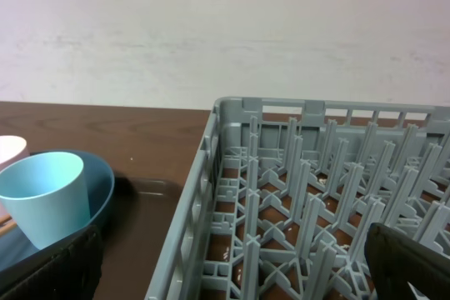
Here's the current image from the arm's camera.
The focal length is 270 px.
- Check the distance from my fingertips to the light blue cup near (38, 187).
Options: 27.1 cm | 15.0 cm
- 27.1 cm
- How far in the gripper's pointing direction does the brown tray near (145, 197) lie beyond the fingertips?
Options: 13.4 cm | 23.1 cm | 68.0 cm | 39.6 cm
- 23.1 cm
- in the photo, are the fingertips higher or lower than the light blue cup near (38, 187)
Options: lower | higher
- lower
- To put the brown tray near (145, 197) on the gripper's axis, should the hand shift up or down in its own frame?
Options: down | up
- down
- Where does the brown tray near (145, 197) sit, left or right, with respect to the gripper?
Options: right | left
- left
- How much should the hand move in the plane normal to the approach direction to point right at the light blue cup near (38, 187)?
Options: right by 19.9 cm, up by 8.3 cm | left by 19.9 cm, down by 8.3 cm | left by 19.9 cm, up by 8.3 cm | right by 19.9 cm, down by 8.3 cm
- left by 19.9 cm, down by 8.3 cm
